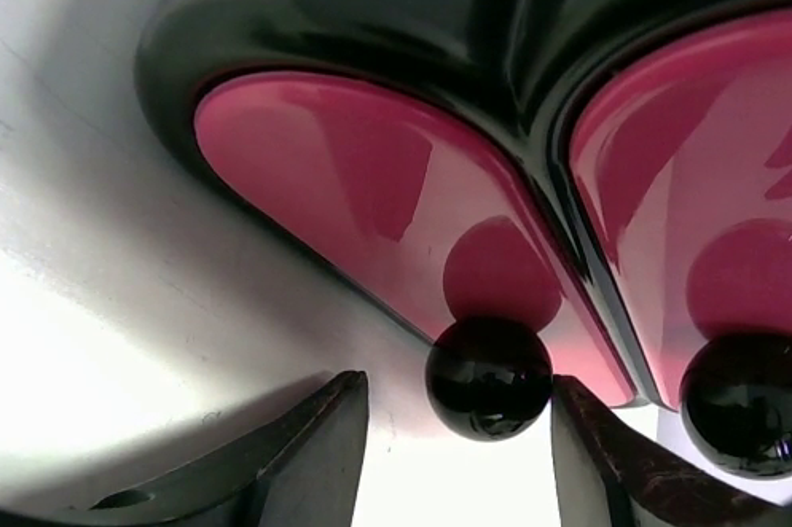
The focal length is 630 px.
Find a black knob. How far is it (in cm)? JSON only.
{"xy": [762, 397], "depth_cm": 11.1}
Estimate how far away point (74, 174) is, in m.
0.089
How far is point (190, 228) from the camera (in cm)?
10.9
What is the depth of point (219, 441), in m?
0.117
